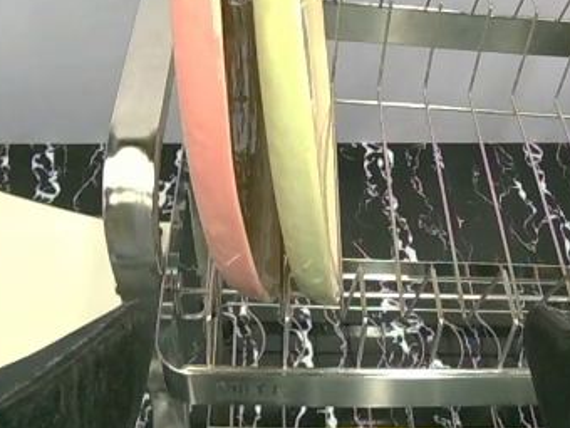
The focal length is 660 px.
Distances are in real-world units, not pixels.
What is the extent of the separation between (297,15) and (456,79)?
0.626 metres

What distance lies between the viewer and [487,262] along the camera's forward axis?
73.4cm

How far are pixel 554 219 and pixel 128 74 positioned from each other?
639 millimetres

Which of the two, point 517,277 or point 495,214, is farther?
point 495,214

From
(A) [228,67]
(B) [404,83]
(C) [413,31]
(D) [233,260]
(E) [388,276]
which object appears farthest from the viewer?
(B) [404,83]

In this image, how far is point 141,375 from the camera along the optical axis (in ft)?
0.453

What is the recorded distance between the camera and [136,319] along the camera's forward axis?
13.6 cm

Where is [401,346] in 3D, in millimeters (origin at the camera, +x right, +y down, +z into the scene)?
(121, 137, 665)

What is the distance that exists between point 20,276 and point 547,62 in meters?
0.626

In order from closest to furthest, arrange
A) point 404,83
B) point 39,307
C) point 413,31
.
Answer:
1. point 413,31
2. point 39,307
3. point 404,83

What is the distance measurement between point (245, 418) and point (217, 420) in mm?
26

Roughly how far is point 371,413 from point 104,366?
540 mm

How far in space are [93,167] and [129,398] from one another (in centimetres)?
70.1

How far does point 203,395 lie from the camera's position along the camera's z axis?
0.257m

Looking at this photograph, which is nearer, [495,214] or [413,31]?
[413,31]

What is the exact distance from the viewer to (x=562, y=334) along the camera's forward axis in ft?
0.394

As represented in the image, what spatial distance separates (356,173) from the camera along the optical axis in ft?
2.660

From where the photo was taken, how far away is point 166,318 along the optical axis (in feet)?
0.897

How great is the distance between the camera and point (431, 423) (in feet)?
2.016

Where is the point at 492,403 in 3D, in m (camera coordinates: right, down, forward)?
(0.087, 0.080, 0.265)

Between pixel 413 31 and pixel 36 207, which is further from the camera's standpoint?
pixel 36 207

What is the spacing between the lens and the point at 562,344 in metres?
0.120

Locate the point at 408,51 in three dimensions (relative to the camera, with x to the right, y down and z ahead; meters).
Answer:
(0.140, -0.184, 0.736)
